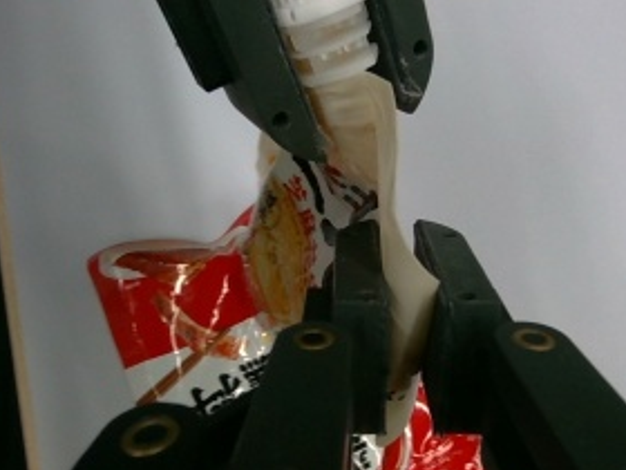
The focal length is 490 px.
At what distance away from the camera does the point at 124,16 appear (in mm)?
284

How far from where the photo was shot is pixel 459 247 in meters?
0.09

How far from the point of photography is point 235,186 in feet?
0.90

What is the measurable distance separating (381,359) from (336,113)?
0.135 ft

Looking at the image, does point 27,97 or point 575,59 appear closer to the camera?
point 27,97

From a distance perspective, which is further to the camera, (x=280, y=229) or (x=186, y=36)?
(x=280, y=229)

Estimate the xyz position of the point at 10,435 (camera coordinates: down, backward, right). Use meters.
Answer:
(0.104, -0.267, -0.157)

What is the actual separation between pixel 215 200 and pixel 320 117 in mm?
194

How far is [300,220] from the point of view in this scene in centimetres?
13.3

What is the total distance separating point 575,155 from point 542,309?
0.358 feet

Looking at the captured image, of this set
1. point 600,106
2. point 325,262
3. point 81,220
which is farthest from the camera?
point 600,106

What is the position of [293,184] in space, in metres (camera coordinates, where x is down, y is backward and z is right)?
(-0.013, -0.128, -0.005)

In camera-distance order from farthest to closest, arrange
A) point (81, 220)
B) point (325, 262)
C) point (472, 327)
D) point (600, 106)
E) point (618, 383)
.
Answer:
1. point (600, 106)
2. point (618, 383)
3. point (81, 220)
4. point (325, 262)
5. point (472, 327)

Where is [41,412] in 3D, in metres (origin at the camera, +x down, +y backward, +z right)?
(0.084, -0.241, -0.128)

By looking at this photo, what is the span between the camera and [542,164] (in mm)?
308

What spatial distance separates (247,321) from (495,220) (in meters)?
0.16

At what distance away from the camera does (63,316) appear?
0.822ft

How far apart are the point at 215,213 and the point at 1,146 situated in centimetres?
11.3

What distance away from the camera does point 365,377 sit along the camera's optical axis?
0.08 m

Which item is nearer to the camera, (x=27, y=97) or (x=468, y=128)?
(x=27, y=97)

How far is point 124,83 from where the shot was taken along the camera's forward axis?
277 mm

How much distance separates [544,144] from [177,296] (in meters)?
0.25

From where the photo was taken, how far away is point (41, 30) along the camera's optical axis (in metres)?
0.28
